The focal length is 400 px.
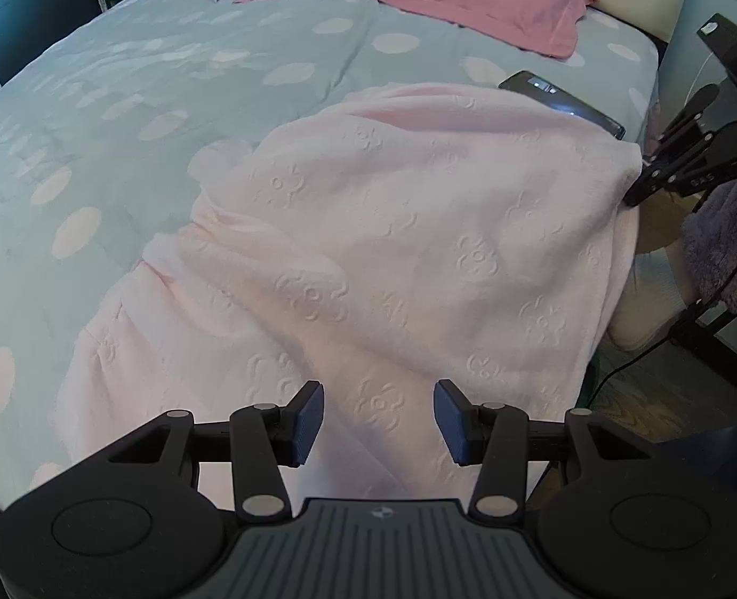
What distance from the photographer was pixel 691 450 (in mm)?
264

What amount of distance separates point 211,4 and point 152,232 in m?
0.791

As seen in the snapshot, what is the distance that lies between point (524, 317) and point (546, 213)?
86 millimetres

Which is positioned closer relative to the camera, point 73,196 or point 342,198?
point 342,198

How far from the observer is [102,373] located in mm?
216

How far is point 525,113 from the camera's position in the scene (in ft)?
0.991

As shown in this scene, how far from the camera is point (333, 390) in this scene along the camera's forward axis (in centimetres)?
21.8

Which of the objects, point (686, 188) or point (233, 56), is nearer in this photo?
point (686, 188)

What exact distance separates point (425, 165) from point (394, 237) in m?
0.072

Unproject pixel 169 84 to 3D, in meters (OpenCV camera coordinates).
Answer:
(-0.306, -0.326, 0.492)

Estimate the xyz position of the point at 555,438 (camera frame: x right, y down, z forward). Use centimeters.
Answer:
(4.6, 3.4, 8.6)

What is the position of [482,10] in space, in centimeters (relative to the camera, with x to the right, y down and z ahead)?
(18.7, -48.4, 52.1)

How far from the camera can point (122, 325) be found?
223mm

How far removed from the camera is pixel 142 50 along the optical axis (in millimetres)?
604

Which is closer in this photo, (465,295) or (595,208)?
(465,295)

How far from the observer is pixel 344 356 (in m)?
0.224

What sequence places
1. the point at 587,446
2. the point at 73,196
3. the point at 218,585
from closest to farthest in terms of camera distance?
the point at 218,585 < the point at 587,446 < the point at 73,196

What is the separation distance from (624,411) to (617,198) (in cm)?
56.2

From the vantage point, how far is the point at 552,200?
0.284m

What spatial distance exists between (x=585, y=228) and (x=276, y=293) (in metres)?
0.237

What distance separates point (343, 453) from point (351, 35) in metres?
0.576

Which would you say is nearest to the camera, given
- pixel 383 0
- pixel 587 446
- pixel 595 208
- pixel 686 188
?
pixel 587 446

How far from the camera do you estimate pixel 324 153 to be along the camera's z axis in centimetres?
27.2
